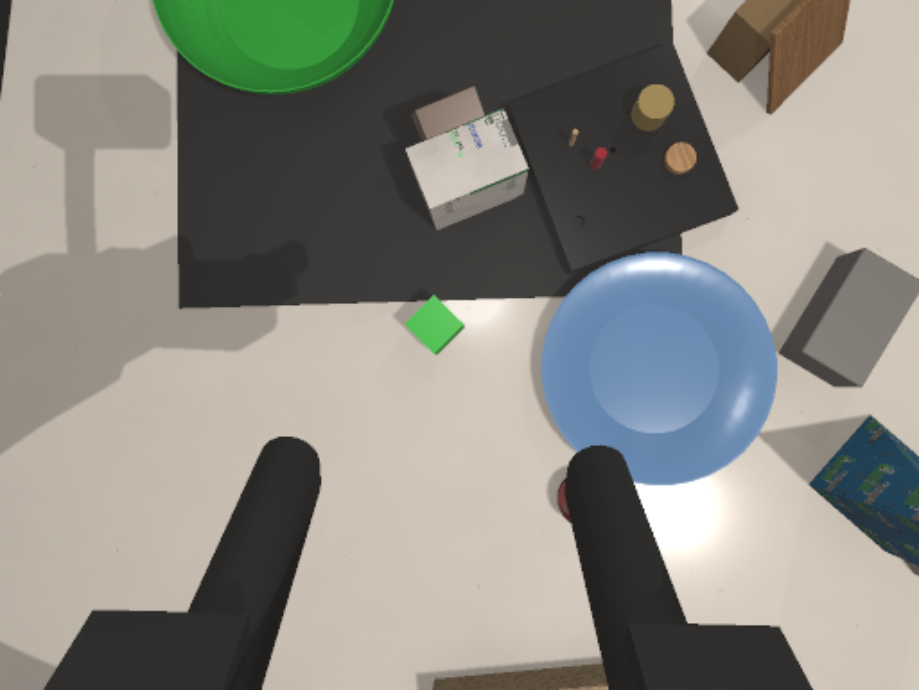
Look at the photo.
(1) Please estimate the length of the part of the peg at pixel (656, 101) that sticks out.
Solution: 25mm
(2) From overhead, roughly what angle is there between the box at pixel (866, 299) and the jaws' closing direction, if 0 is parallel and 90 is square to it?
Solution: 60°
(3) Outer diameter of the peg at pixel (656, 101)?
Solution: 27mm
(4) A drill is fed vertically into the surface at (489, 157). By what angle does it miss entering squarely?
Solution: 0°
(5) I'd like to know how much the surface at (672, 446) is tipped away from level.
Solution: 23°
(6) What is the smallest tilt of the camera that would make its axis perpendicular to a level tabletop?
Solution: 3°
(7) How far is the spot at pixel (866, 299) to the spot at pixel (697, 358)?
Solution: 125mm
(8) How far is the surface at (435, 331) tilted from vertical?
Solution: 89°
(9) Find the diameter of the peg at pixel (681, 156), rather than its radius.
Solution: 23mm
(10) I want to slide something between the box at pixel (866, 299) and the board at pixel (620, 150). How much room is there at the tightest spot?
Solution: 89mm
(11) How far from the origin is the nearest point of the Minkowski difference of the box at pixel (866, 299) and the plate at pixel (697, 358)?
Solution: 10mm
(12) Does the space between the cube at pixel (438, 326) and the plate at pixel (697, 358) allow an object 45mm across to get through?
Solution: yes
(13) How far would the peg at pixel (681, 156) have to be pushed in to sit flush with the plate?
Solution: 7mm
